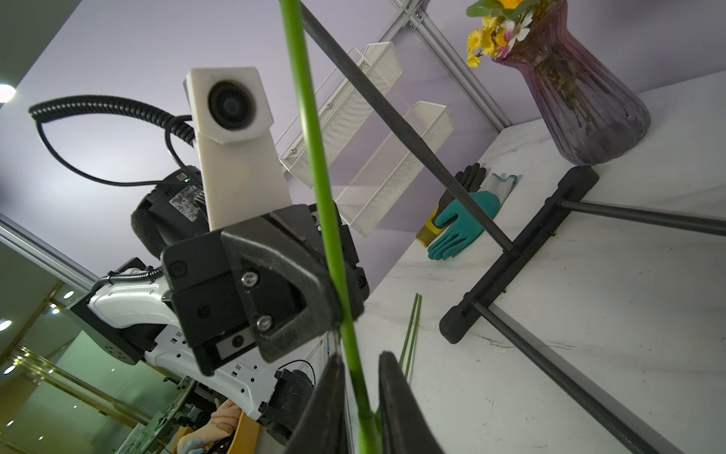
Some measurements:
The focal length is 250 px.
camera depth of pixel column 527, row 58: 33.8 centimeters.
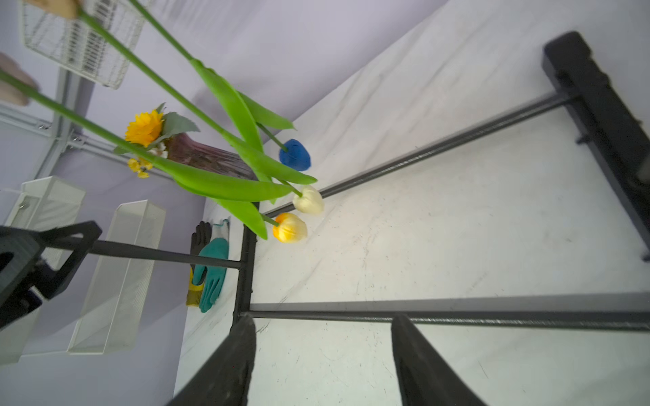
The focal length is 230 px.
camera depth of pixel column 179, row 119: 39.0 centimeters.
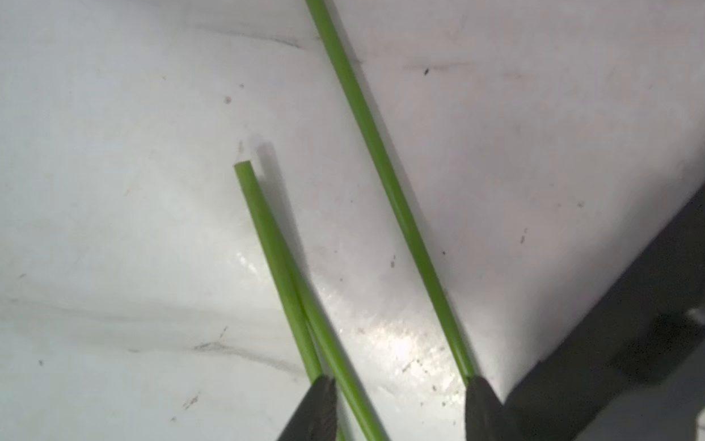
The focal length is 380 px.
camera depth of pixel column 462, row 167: 10.3 centimeters.
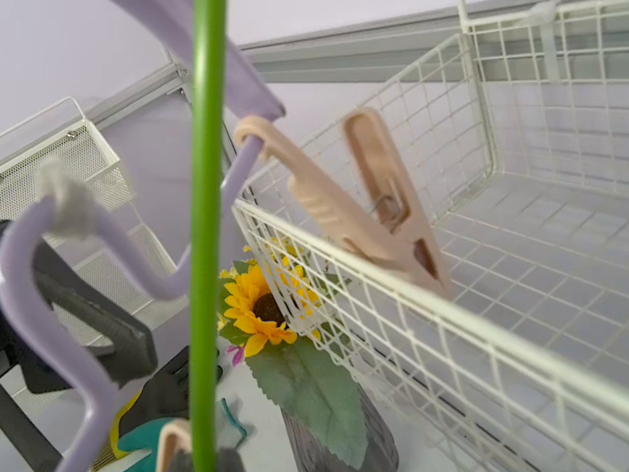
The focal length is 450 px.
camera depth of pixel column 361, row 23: 33.7 centimeters.
